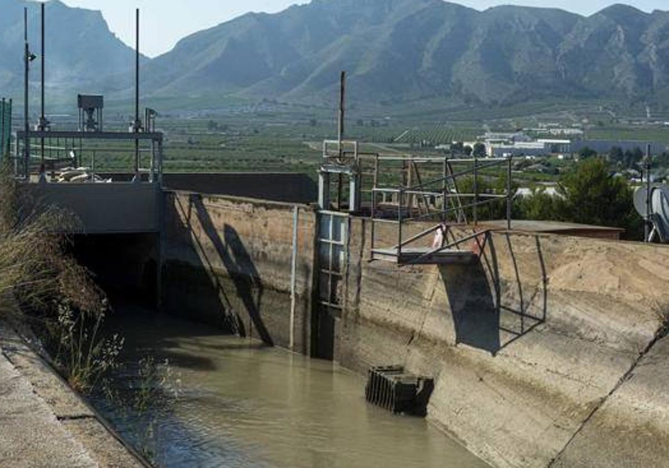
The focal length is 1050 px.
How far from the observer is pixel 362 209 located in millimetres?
22484

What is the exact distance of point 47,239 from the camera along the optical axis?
16.4 meters

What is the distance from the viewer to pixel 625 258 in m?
13.5

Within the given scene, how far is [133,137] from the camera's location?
26.9m

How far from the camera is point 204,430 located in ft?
52.0

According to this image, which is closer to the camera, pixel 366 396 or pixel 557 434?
pixel 557 434

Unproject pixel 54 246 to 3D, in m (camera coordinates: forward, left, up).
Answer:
(16.31, 4.33, -0.19)

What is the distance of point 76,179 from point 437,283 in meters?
13.6

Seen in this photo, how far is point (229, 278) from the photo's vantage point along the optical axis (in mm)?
24172

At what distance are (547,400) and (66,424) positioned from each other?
6983 millimetres

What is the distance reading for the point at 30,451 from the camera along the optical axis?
330 inches

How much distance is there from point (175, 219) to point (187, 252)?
101cm

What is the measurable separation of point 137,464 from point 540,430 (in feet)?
23.1

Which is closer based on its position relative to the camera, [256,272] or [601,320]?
[601,320]

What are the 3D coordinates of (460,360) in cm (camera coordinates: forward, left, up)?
(1638, -196, -196)

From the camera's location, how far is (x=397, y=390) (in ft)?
55.0

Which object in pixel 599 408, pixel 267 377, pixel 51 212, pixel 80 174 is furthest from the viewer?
pixel 80 174

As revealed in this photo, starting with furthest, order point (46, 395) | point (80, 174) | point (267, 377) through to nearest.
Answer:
1. point (80, 174)
2. point (267, 377)
3. point (46, 395)

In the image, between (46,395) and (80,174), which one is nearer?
(46,395)

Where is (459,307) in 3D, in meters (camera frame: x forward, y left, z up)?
(16.75, -1.98, -1.18)

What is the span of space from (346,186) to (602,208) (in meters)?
7.44

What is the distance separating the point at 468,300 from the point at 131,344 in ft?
29.0

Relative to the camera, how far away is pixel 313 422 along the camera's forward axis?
1672 cm
